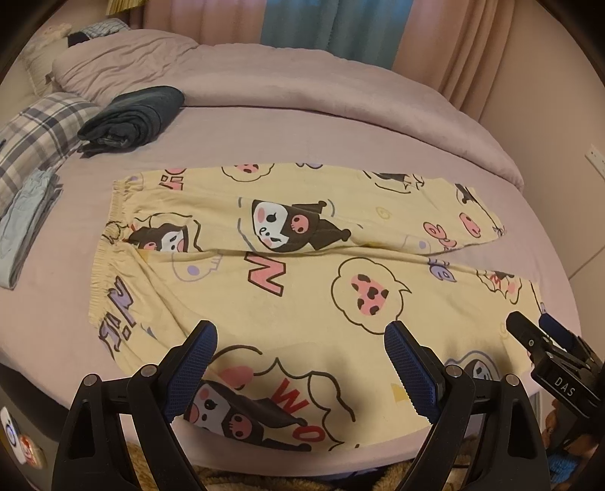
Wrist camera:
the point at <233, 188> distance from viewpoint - 0.30 meters.
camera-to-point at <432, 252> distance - 0.27 meters.
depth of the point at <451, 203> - 0.37 meters.
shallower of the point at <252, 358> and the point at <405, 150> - The point at <252, 358>.
